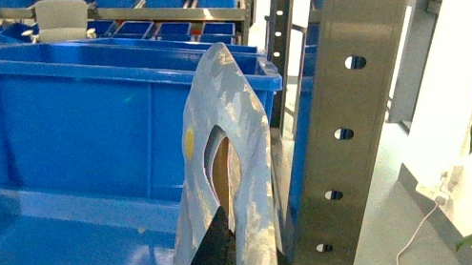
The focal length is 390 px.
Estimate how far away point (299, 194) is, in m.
0.289
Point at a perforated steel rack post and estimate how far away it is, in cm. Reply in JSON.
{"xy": [361, 84], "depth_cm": 24.8}
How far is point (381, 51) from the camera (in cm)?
23.9
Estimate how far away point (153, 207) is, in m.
0.440
